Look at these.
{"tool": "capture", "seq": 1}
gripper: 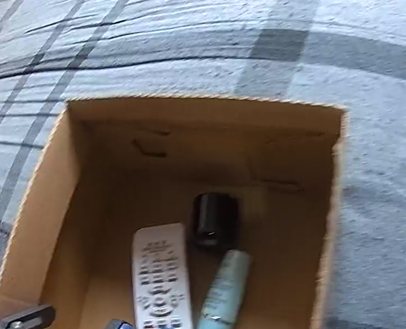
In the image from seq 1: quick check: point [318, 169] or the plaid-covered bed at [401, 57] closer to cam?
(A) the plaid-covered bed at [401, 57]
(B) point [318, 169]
B
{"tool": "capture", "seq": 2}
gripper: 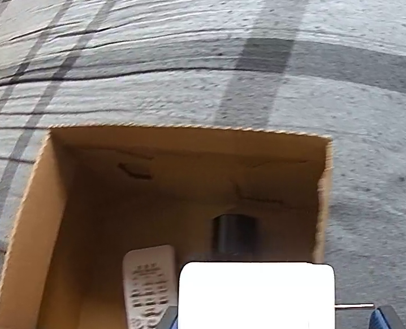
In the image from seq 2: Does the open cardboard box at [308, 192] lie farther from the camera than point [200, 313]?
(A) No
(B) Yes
B
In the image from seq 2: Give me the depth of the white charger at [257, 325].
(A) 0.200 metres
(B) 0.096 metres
B
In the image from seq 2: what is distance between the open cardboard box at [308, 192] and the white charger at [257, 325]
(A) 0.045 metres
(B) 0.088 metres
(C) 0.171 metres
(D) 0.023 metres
C
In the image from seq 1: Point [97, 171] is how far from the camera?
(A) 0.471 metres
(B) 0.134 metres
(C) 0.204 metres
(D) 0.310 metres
D
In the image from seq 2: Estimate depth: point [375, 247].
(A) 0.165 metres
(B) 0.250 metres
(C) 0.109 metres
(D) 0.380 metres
B
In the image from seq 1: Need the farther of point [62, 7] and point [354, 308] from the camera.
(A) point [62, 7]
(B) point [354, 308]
A
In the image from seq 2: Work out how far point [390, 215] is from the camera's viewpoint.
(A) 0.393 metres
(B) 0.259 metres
B
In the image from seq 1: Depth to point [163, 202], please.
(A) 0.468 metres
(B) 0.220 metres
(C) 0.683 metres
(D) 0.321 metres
D
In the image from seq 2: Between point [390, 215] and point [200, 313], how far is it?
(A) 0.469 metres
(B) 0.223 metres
B
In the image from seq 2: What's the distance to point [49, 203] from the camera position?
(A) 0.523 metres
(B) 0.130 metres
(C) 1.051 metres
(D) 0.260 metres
D
